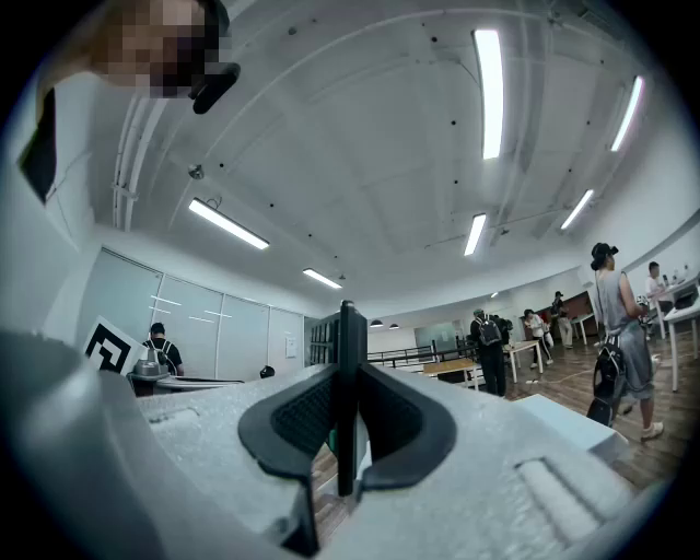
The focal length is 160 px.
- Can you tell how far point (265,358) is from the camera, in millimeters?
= 3005
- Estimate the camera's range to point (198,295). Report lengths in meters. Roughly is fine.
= 2.17
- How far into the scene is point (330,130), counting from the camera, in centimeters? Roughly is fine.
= 164
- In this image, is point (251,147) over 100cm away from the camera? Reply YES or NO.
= YES
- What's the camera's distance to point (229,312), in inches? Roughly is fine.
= 102
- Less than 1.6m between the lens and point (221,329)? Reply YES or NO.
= NO
